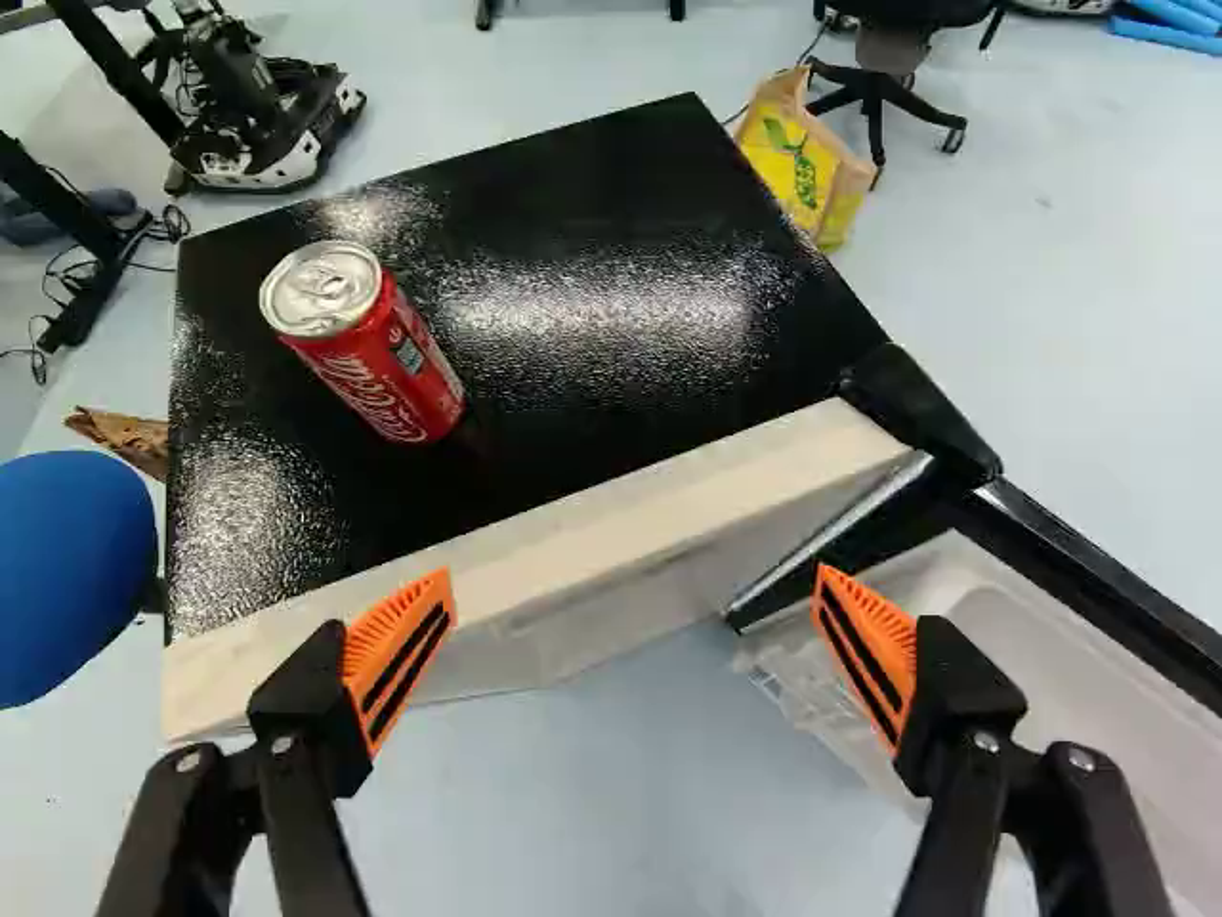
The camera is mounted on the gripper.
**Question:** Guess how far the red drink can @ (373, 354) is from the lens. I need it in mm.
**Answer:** ~216 mm

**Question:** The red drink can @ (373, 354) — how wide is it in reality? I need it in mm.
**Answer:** ~58 mm

